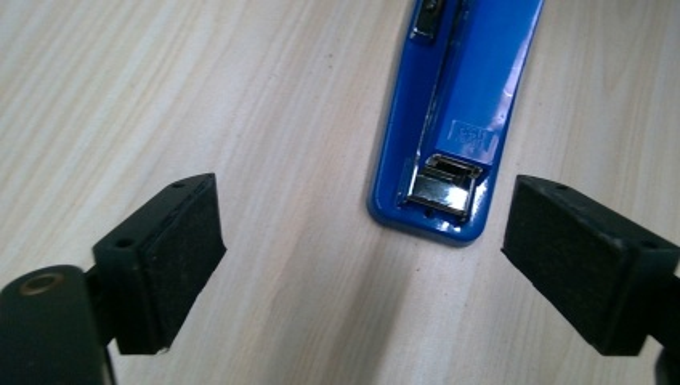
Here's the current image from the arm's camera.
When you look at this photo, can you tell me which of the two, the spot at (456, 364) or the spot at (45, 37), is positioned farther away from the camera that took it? spot at (45, 37)
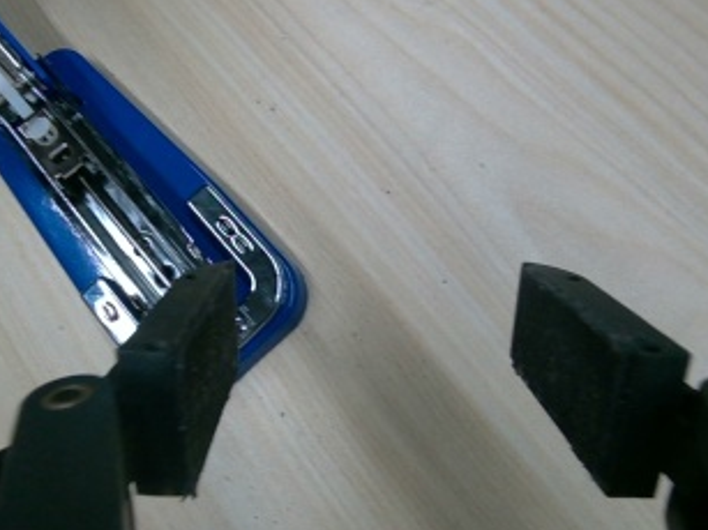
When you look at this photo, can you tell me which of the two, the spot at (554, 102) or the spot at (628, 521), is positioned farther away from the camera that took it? spot at (554, 102)
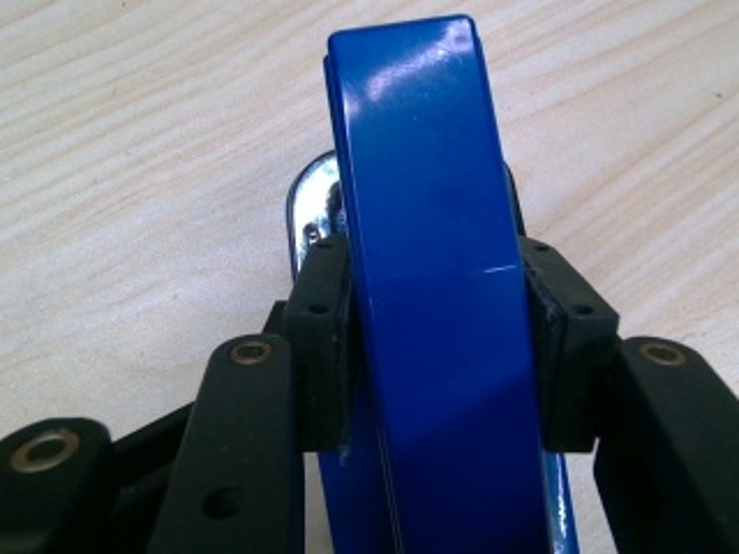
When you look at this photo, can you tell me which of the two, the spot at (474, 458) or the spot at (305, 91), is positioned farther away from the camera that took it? spot at (305, 91)
